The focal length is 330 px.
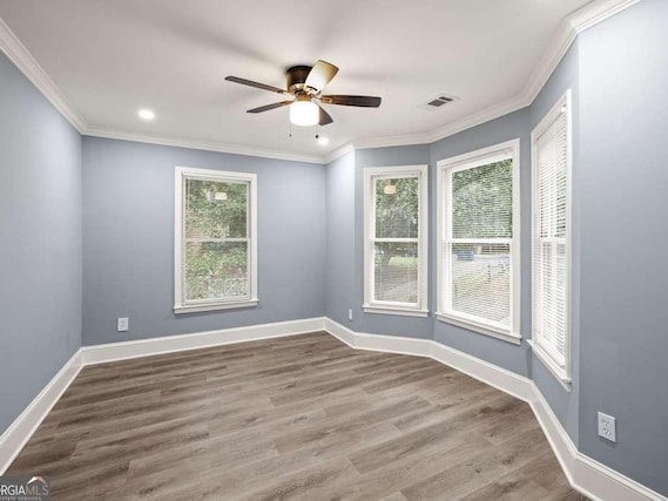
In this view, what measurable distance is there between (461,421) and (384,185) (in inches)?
109

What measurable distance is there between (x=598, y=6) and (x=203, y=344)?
4837 millimetres

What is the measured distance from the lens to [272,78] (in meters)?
2.63

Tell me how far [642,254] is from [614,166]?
1.54 ft

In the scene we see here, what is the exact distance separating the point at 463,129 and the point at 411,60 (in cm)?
139

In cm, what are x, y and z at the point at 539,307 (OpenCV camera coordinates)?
(169, 47, 263)

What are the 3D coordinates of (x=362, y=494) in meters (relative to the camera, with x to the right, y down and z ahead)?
(0.16, 1.36, 1.83)

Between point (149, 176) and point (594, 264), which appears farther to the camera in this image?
point (149, 176)

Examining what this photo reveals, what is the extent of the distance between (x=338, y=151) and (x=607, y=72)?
10.9 feet

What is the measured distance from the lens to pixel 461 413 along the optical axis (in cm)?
264

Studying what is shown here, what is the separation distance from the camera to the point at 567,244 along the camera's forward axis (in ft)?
6.43

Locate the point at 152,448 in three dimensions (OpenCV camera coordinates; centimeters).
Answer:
(-122, 134, 231)

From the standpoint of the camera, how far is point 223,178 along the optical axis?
455 cm

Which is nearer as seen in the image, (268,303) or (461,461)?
(461,461)

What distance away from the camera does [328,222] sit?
16.6ft

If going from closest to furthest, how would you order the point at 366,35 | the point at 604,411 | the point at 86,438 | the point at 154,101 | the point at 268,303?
the point at 604,411 → the point at 366,35 → the point at 86,438 → the point at 154,101 → the point at 268,303

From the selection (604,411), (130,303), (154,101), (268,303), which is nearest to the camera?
(604,411)

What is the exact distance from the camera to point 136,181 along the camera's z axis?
4.08 metres

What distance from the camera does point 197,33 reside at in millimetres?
2083

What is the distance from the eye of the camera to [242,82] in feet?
7.26

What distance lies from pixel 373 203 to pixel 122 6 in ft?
9.90

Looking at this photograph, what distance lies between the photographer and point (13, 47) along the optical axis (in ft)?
7.29

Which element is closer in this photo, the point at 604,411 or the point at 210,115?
the point at 604,411
